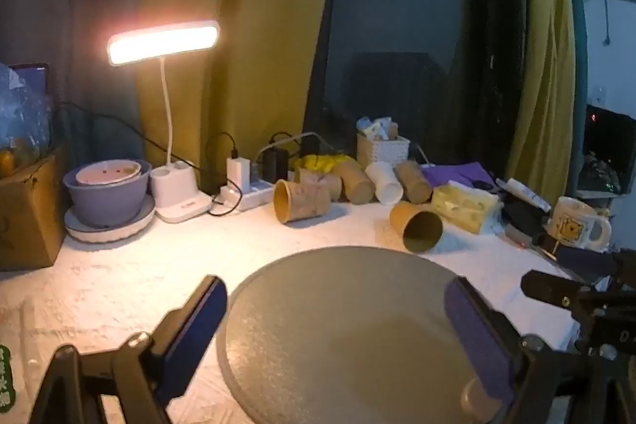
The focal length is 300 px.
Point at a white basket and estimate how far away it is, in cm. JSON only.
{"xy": [393, 150], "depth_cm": 65.6}
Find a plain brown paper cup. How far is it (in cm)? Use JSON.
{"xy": [358, 188], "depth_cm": 58.0}
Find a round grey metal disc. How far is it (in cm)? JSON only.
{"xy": [339, 350], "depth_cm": 25.8}
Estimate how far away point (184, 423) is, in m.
0.160
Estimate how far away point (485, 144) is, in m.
1.127
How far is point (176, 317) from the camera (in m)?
0.083
